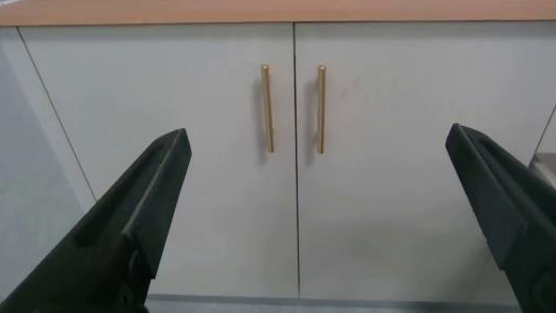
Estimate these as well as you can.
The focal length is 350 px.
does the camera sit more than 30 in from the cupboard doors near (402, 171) No
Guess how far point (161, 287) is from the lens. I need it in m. The depth is 0.820 m.
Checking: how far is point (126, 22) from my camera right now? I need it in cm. Estimated at 45.8 cm.
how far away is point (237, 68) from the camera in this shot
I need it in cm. It's 48.8 cm away.
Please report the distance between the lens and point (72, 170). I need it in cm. Approximately 62.9 cm.
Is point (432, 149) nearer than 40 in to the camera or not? Yes
